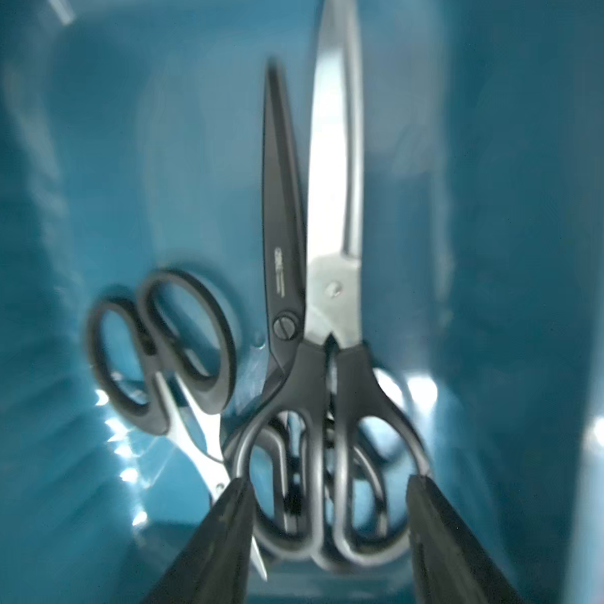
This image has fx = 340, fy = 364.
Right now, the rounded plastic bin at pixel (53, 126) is 13.7cm from the gripper tips.
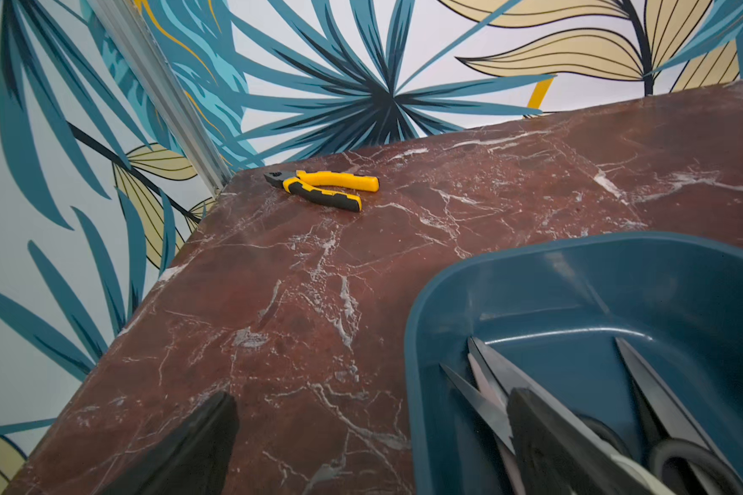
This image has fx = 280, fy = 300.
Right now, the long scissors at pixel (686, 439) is 14.8cm from the gripper tips.
